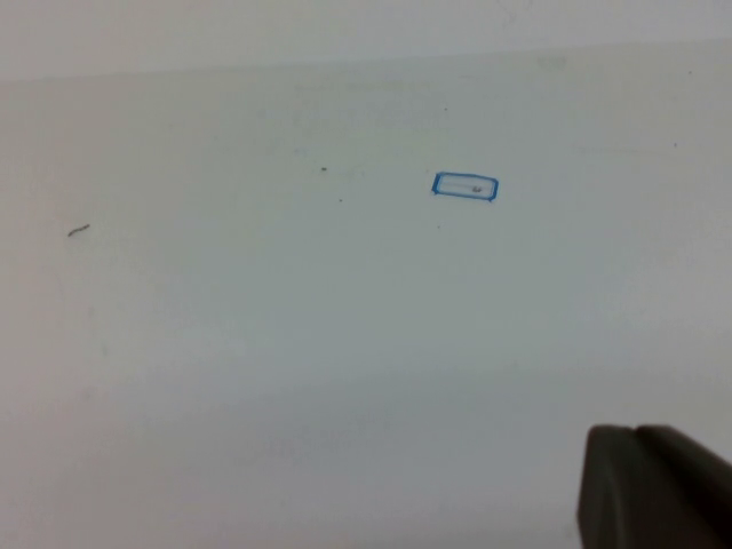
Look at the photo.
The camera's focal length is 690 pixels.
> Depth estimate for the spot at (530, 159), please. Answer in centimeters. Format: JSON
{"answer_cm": 44.4}
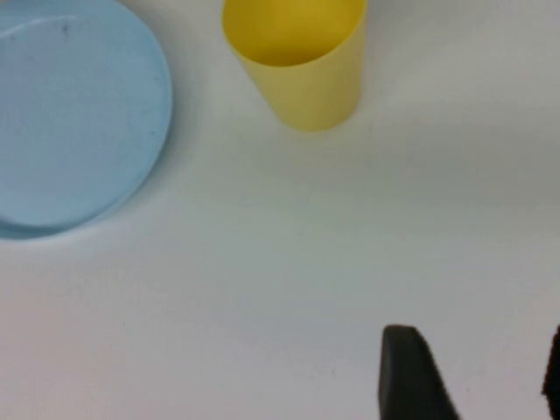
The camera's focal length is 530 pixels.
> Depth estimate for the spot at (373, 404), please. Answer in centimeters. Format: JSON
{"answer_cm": 29.8}
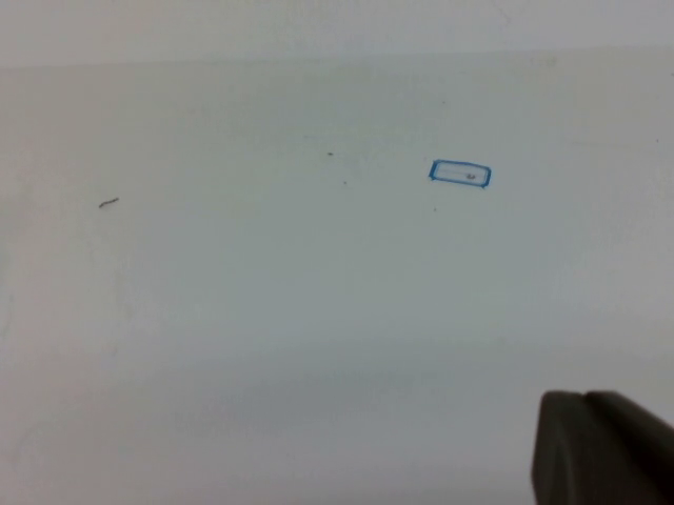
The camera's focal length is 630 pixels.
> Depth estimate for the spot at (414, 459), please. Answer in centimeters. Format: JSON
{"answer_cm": 27.3}
